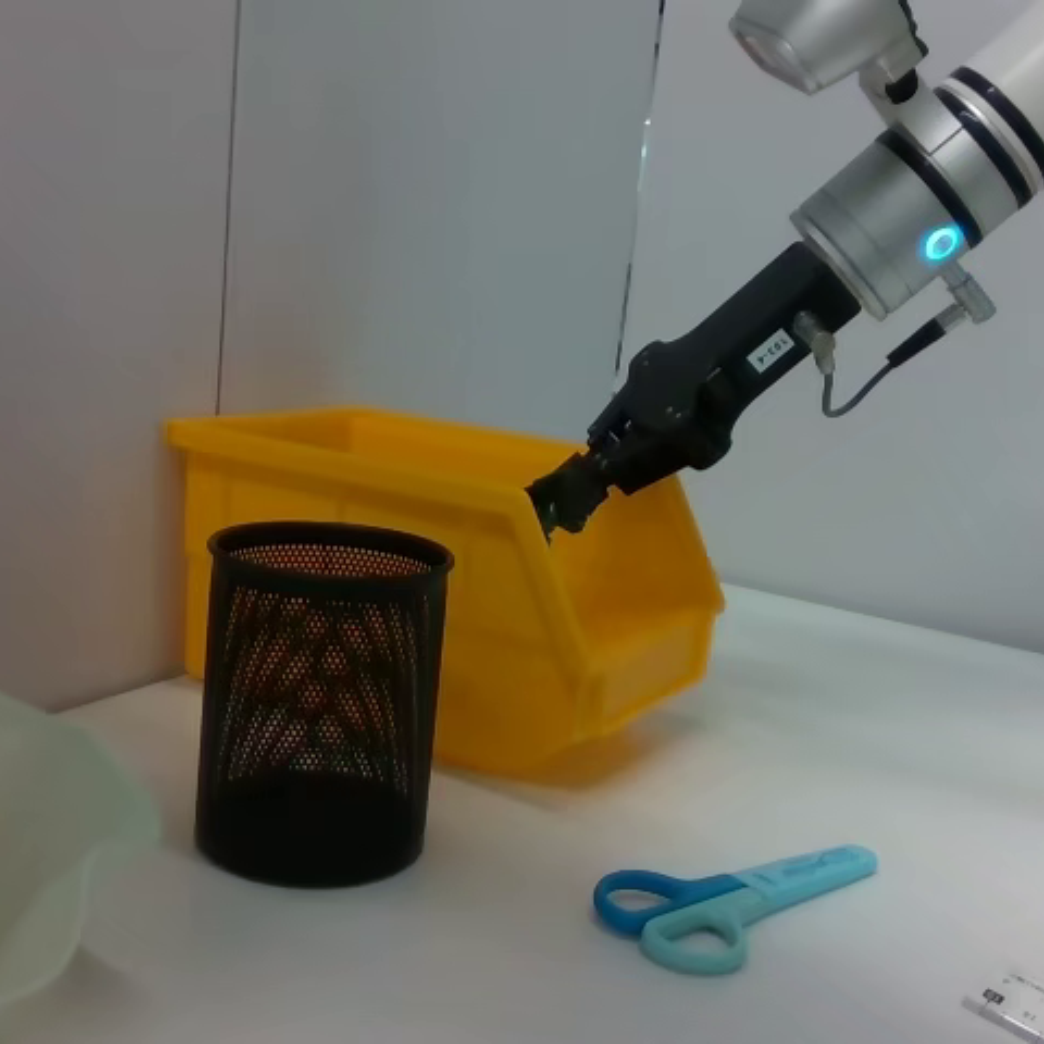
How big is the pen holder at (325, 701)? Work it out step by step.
Actual size ≈ 13.0 cm
Edges: (313, 885), (332, 522)
Apparent size = √((332 - 313)² + (885 - 522)²) = 363 px
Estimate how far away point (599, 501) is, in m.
0.578
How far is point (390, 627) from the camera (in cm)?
41.9
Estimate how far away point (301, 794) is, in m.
0.427
